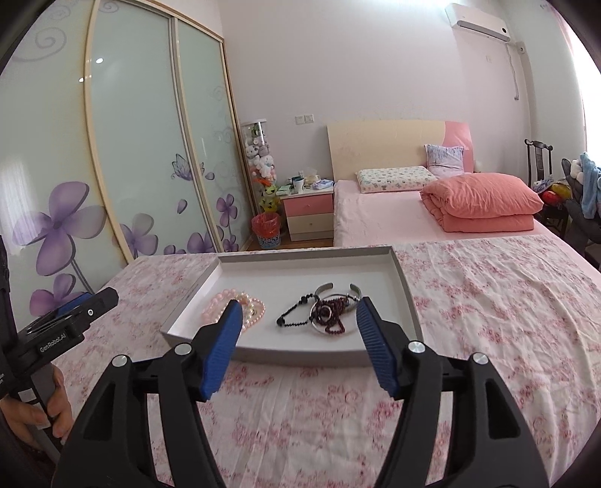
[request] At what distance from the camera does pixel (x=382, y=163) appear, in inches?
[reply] 78
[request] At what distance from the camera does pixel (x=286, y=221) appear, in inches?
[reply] 88
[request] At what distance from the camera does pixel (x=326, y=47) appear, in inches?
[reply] 63
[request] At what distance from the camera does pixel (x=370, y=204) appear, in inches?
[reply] 59
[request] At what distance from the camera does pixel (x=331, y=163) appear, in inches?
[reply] 84
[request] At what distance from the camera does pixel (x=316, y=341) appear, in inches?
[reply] 10
